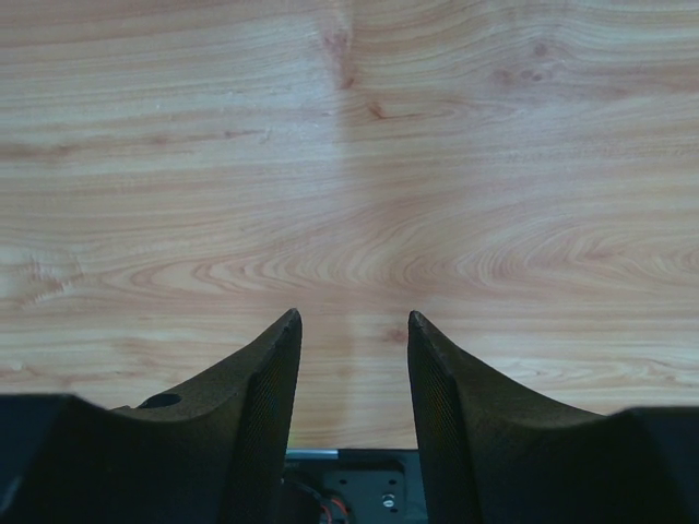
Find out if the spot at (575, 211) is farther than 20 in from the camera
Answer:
No
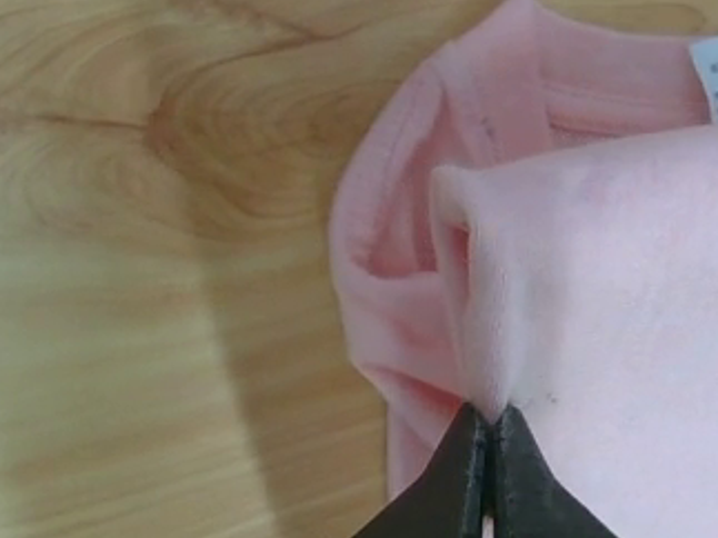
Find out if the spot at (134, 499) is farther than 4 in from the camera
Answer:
Yes
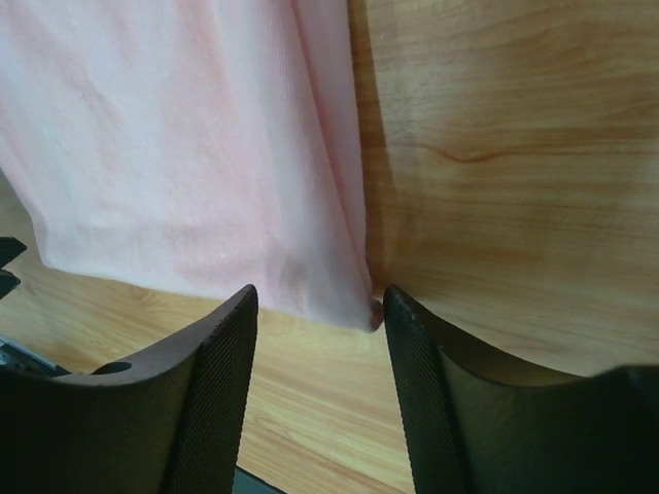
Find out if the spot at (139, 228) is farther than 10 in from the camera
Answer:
No
